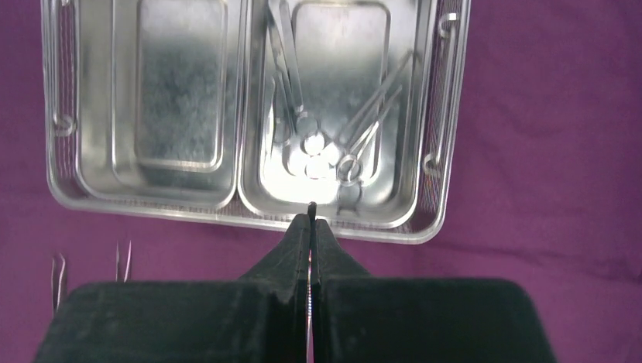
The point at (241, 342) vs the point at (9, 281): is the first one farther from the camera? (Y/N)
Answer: N
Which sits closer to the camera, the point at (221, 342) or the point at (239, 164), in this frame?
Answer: The point at (221, 342)
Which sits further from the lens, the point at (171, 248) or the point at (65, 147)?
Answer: The point at (171, 248)
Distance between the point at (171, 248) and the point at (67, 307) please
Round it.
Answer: 36 centimetres
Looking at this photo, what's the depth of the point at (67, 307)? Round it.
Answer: 3 centimetres
